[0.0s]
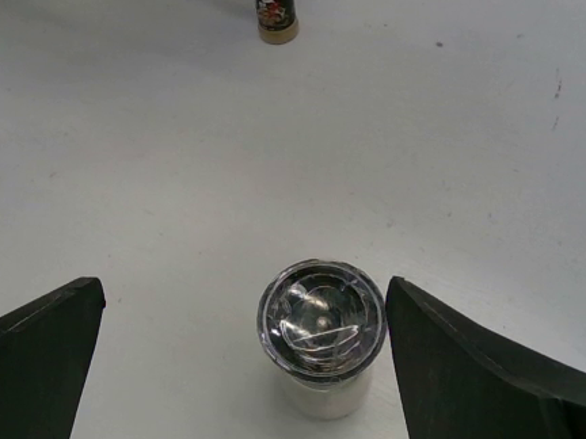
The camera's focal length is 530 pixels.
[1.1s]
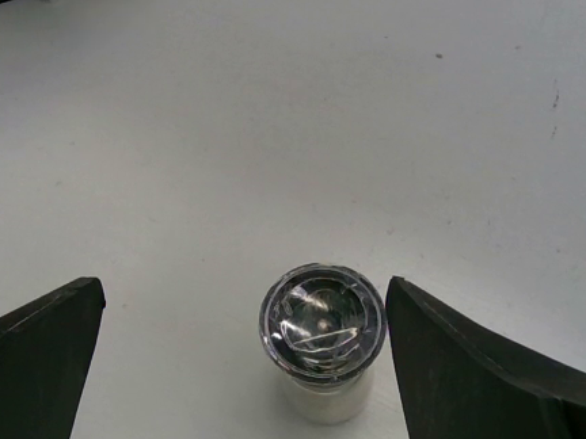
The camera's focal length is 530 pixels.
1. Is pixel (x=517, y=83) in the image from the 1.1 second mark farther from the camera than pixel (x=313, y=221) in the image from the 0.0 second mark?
yes
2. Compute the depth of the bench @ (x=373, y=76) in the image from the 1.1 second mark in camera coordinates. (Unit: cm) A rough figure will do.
51
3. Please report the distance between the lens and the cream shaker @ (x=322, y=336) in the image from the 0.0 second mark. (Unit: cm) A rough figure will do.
26
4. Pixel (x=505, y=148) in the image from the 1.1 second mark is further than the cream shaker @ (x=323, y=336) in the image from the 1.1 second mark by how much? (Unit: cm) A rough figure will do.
20
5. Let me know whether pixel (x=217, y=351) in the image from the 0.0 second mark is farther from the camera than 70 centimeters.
no
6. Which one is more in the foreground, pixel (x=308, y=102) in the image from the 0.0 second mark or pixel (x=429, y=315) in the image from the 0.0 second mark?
pixel (x=429, y=315) in the image from the 0.0 second mark
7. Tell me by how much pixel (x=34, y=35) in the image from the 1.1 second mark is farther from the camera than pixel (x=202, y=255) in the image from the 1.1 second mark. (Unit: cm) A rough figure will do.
15
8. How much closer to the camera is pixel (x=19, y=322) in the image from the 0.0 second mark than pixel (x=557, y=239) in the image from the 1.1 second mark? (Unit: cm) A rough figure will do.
31
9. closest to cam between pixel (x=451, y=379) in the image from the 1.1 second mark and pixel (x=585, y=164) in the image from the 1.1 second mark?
pixel (x=451, y=379) in the image from the 1.1 second mark
